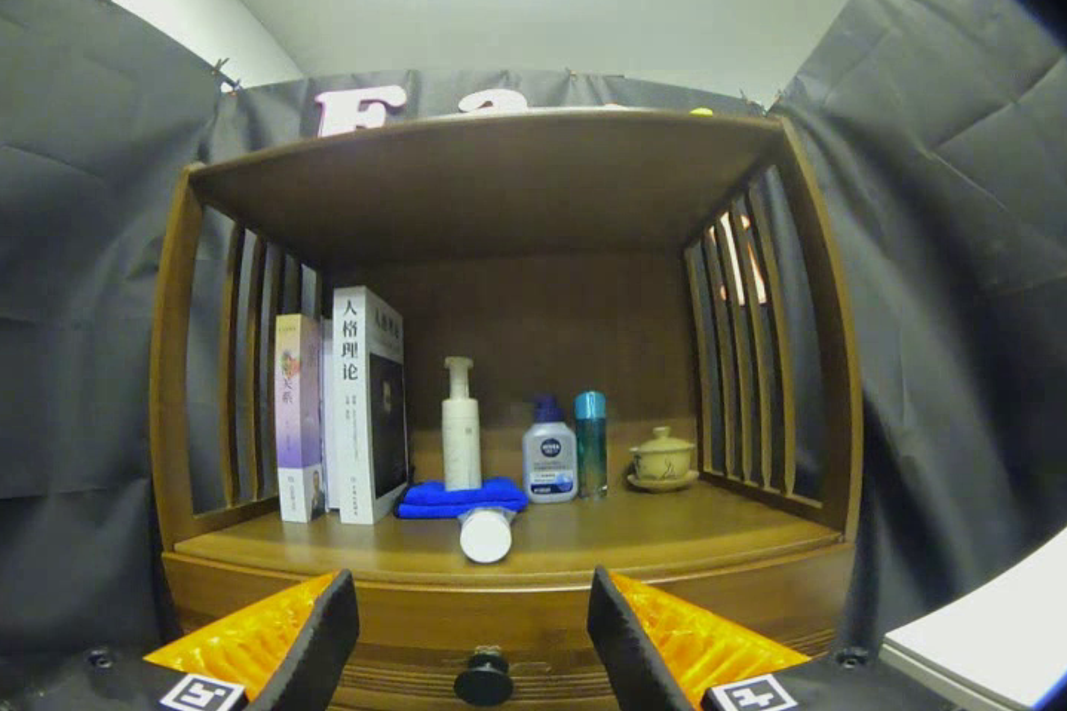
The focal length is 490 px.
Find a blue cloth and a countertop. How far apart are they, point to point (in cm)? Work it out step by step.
Blue cloth: pixel (462, 497), depth ≈ 48.4 cm
Countertop: pixel (683, 539), depth ≈ 34.9 cm
Gap across the image ≈ 18.2 cm
Depth gap = 48.4 - 34.9 = 13.5 cm
Distance = sqrt(gap across the image^2 + depth gap^2) = sqrt(18.2^2 + 13.5^2) = 22.7 cm
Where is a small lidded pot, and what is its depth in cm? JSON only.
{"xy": [662, 459], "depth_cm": 53.1}
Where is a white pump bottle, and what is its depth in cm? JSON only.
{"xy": [462, 425], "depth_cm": 54.6}
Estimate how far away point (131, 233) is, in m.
0.814
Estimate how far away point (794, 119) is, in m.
1.142
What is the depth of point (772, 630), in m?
0.266
